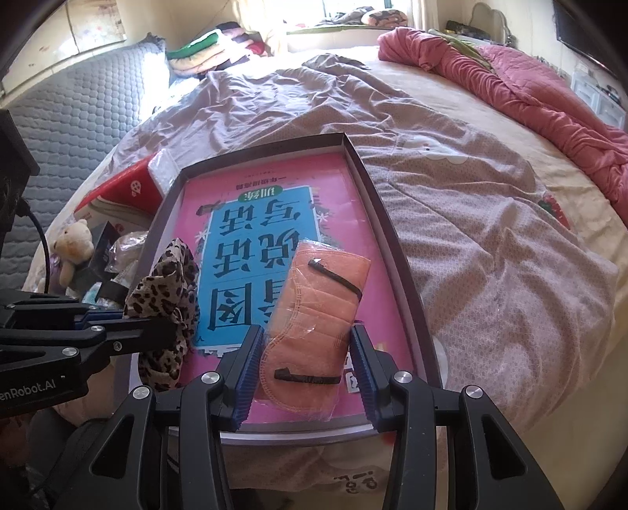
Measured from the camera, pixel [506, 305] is 14.9 centimeters away.
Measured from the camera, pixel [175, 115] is 50.9 centimeters away.
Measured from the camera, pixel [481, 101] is 42.9 centimeters away.
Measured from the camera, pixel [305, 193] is 24.9 centimeters away.
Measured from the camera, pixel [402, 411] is 6.6 centimeters away.
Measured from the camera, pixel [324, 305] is 12.2 centimeters away.
